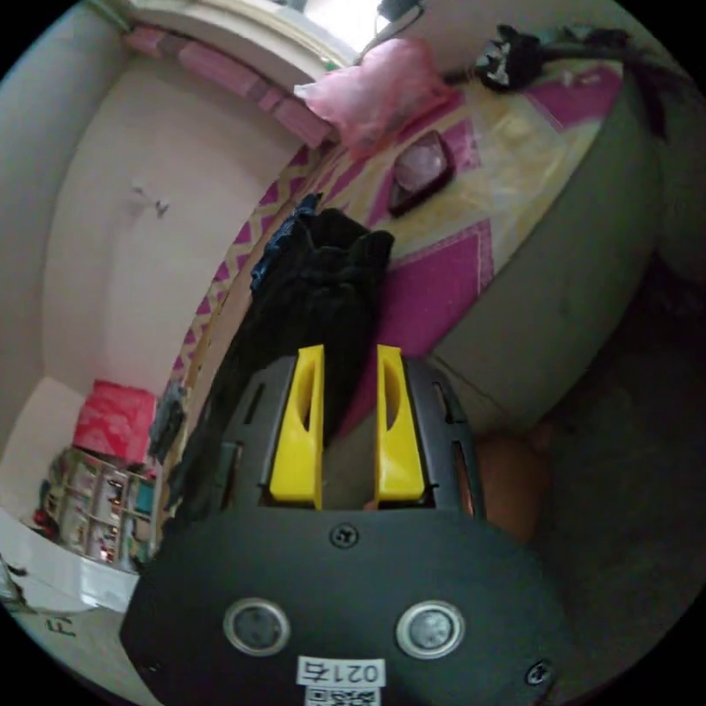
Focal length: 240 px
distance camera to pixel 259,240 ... 80 inches
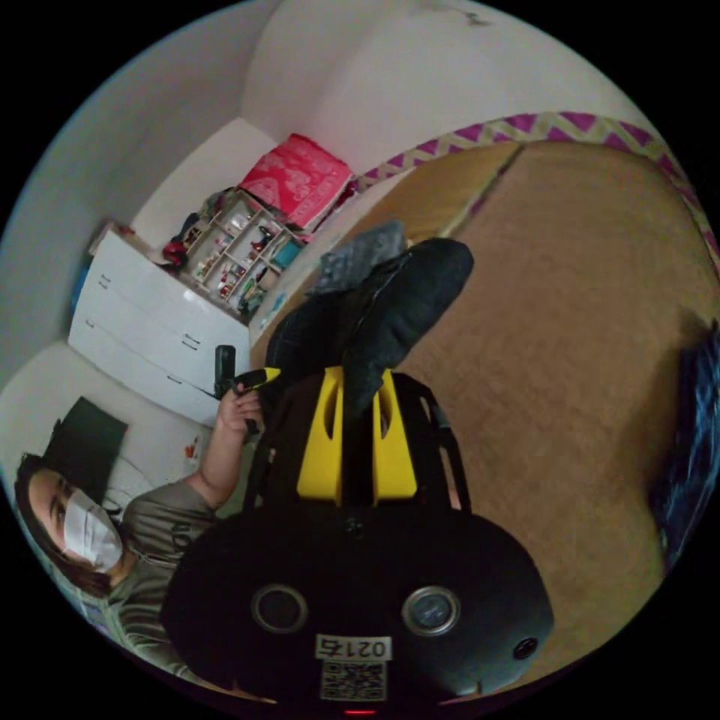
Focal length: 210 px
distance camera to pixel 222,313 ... 85 inches
